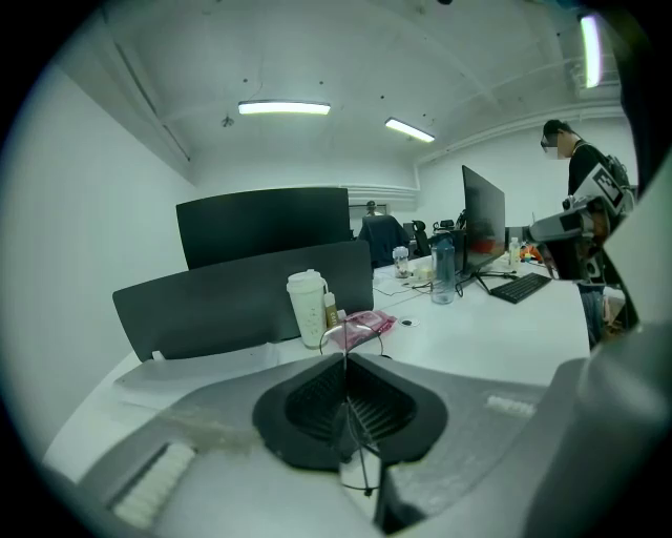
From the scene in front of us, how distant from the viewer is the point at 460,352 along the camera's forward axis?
0.28 meters

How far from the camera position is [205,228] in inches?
16.02

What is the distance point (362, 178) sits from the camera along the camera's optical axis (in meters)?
3.01

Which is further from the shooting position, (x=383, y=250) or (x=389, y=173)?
(x=389, y=173)

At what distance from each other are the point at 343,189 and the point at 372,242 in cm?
70.2

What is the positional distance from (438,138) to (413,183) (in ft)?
3.95

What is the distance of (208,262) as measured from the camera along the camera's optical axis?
43.2cm

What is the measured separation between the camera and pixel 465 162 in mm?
2220

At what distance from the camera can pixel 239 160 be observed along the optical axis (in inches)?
90.90

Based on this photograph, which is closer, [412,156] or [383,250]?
[383,250]

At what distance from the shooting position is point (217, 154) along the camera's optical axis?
84.12 inches

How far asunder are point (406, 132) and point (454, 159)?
1226mm

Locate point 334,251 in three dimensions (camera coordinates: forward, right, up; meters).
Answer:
(0.439, -0.014, 0.057)

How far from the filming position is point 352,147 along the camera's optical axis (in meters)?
2.81

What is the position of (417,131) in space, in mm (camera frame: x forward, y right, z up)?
(2025, 1331, 2404)

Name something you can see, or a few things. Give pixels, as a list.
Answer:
- glasses (359,328)

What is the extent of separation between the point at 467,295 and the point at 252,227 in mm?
831

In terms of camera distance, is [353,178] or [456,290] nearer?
[456,290]
